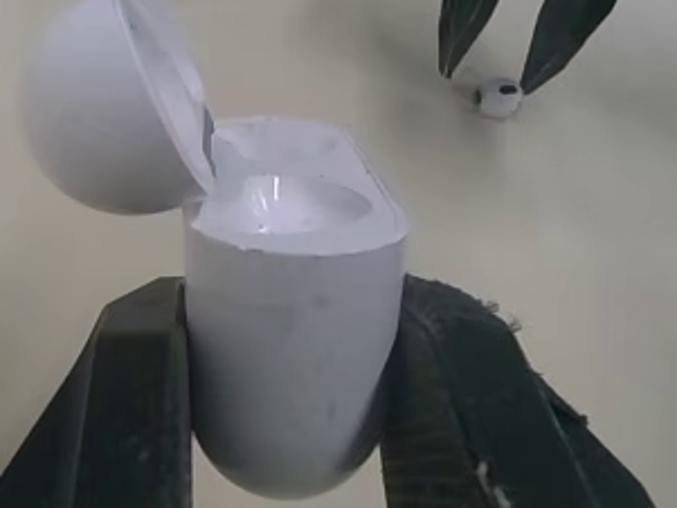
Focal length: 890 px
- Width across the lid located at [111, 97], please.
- About 17 millimeters.
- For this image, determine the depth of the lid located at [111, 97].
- About 75 millimeters.
